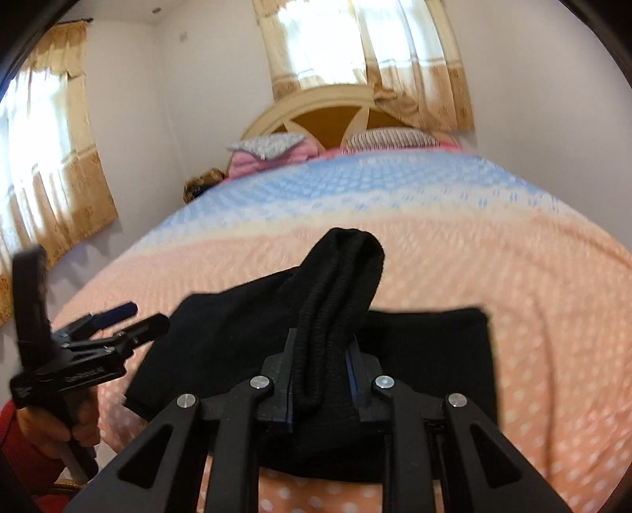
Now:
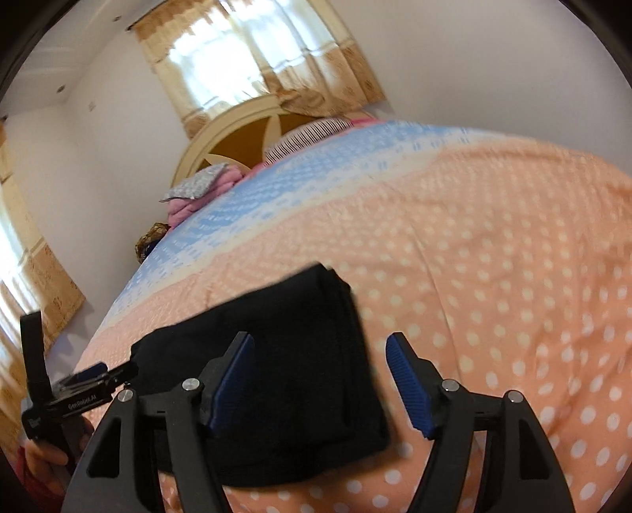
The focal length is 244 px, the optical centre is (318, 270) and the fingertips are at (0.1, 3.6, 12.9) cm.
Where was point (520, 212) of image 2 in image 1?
[601, 303]
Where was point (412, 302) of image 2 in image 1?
[528, 351]
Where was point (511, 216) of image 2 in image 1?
[596, 304]
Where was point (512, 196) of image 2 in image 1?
[597, 286]
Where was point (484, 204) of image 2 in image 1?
[579, 285]
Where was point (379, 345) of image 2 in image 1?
[503, 381]
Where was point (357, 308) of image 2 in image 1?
[492, 346]
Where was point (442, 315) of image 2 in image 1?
[549, 370]
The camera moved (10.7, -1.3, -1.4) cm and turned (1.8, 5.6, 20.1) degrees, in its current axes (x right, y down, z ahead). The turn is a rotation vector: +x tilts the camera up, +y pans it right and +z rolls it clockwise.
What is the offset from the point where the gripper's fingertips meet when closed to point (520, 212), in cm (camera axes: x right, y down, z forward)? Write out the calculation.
Same point in image 1: (601, 303)
Lens distortion: too large to triangulate
Estimated depth ≈ 16.6 cm
Right of the camera ≈ 19.1 cm
Down from the camera ≈ -5.5 cm
From the fingertips = (right, down, depth) − fingertips = (19.1, -5.5, 16.6) − (0.1, 3.6, 12.9) = (19.0, -9.1, 3.7) cm
Between the fingers? no
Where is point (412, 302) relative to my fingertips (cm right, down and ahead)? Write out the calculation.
Same point in image 1: (528, 351)
Lens distortion: too large to triangulate
Estimated depth ≈ 16.7 cm
Right of the camera ≈ 6.9 cm
Down from the camera ≈ 2.3 cm
From the fingertips = (right, down, depth) − fingertips = (6.9, 2.3, 16.7) − (0.1, 3.6, 12.9) = (6.8, -1.3, 3.8) cm
Between the fingers? no
